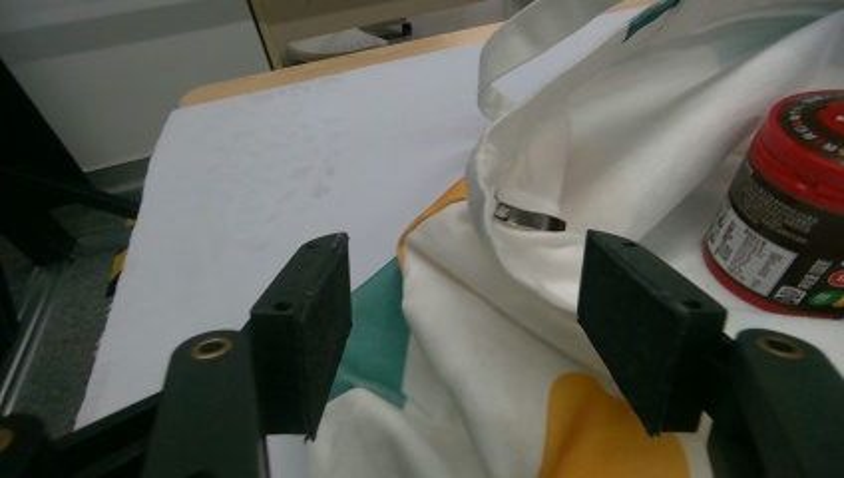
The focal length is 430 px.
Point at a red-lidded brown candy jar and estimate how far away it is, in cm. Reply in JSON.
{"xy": [787, 210], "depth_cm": 15.7}
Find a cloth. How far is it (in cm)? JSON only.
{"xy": [498, 329], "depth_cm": 15.7}
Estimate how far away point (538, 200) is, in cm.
17.1
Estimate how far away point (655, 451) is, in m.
0.137
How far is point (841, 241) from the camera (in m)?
0.152
